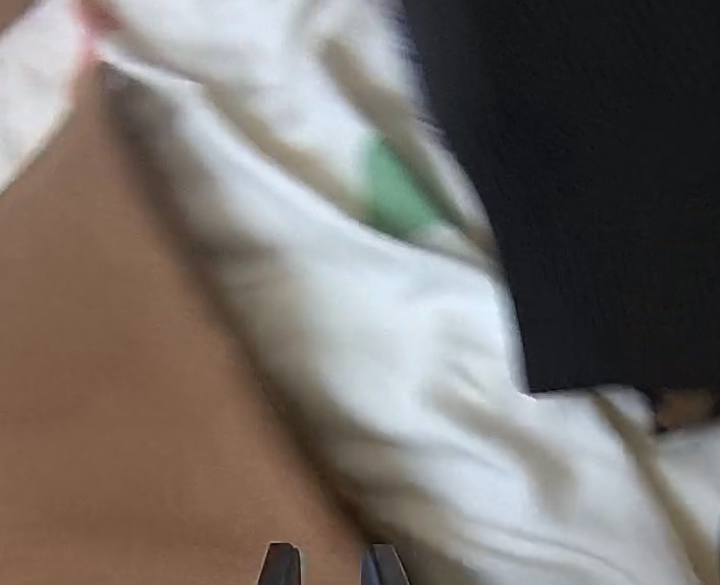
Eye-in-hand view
[INFO] 3D distance between the surface at (x=122, y=200) and the surface at (x=411, y=162): 0.123 metres
[INFO] camera range to the surface at (x=701, y=319): 0.154 metres
[INFO] real distance the surface at (x=657, y=331) to the surface at (x=701, y=319): 0.011 metres
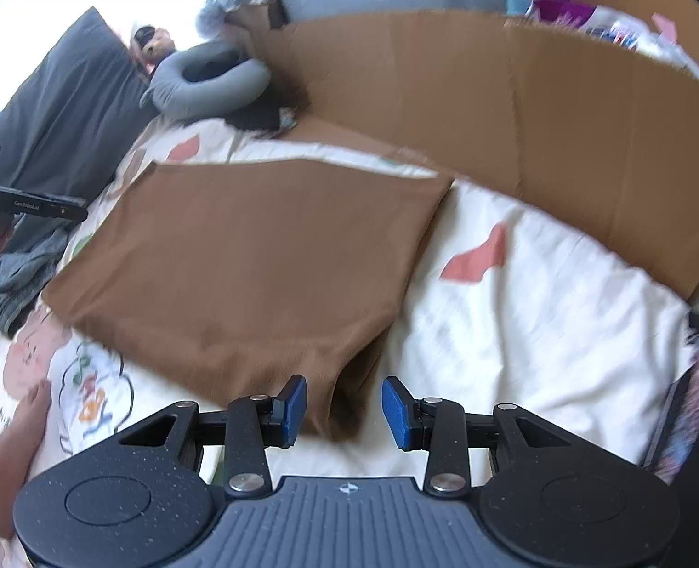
[INFO] 3D distance between the surface at (x=601, y=434) and the surface at (x=598, y=290): 0.123 metres
[INFO] camera range to the surface at (x=61, y=286): 0.436 metres
[INFO] real distance the surface at (x=304, y=204) to the surface at (x=356, y=460): 0.283 metres
